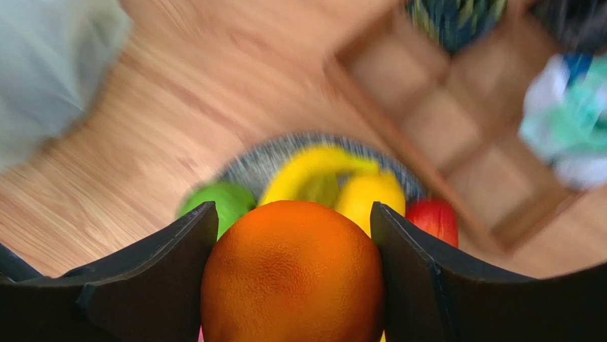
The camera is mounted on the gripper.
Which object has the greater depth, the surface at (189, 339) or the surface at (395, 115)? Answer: surface at (395, 115)
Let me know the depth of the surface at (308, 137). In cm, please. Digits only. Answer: 34.7
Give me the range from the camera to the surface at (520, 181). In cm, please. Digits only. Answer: 35.1
